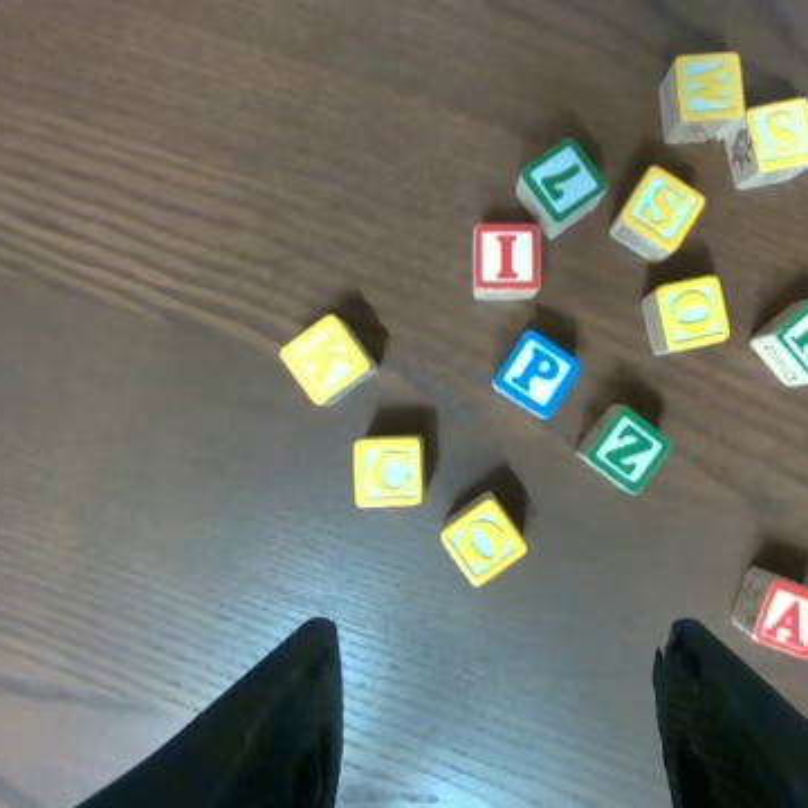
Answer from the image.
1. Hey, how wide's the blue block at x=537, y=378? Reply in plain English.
roughly 0.030 meters
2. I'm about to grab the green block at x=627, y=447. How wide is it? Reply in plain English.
Looks like 0.033 meters.
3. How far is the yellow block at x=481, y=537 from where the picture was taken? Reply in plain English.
I'd say 0.327 meters.
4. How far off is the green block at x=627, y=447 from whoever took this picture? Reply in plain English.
It's 0.330 meters away.
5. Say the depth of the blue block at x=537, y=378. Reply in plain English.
The blue block at x=537, y=378 sits about 0.328 meters away.
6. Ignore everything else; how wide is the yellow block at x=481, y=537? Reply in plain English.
roughly 0.031 meters
